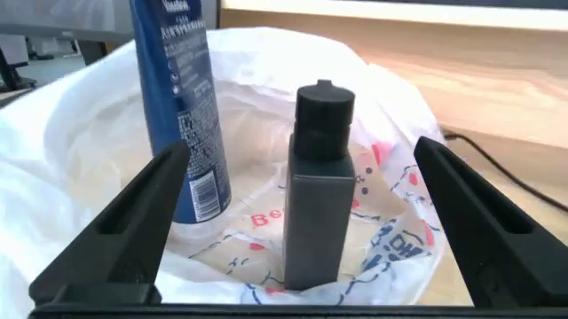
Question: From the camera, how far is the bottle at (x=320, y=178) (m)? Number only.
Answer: 0.147

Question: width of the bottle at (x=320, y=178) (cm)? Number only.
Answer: 3.4

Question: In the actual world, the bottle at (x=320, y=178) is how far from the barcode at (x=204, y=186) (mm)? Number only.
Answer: 92

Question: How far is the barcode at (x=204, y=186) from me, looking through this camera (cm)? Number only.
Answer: 20.2

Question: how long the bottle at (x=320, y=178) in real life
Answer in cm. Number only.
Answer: 12.6

